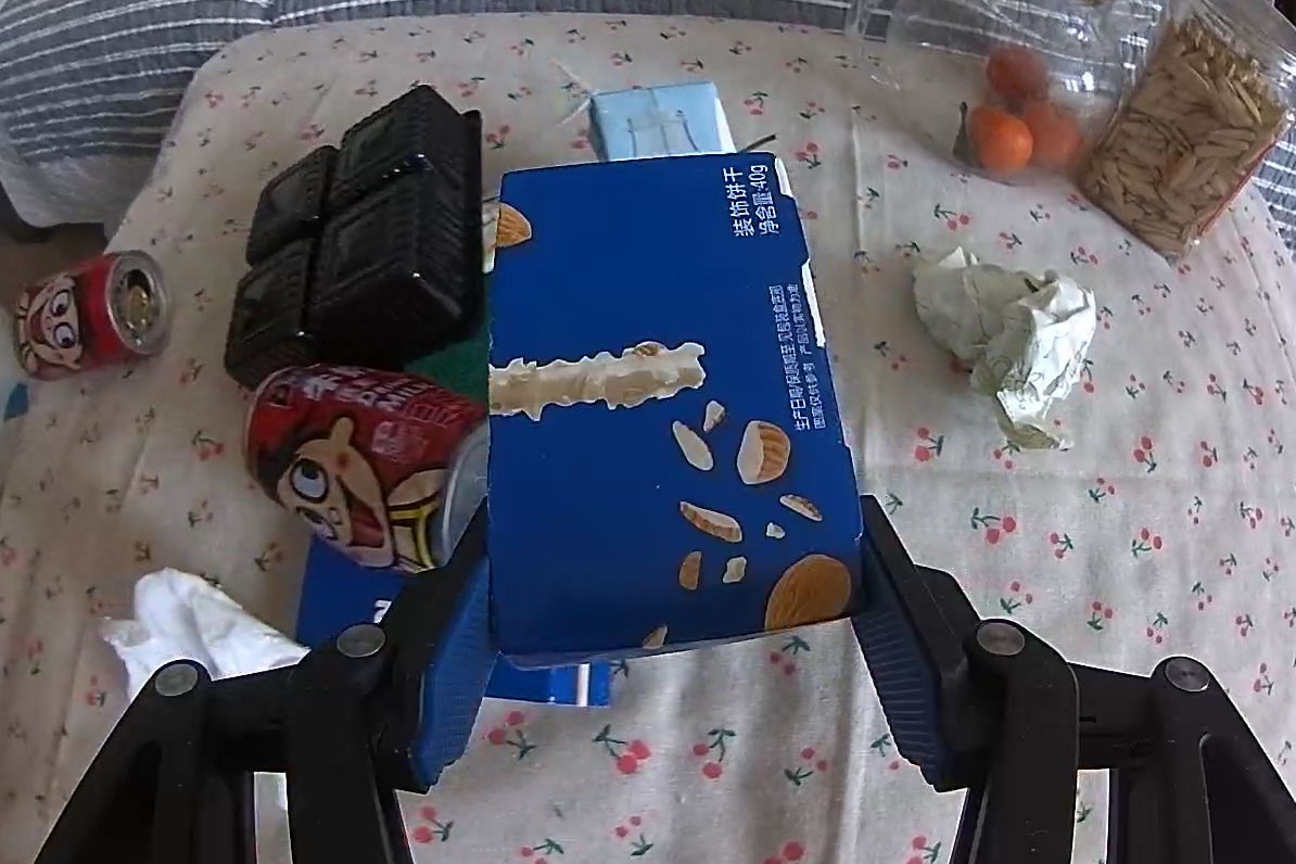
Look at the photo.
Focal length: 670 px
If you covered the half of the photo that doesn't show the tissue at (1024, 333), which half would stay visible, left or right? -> right
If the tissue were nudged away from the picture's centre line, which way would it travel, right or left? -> right
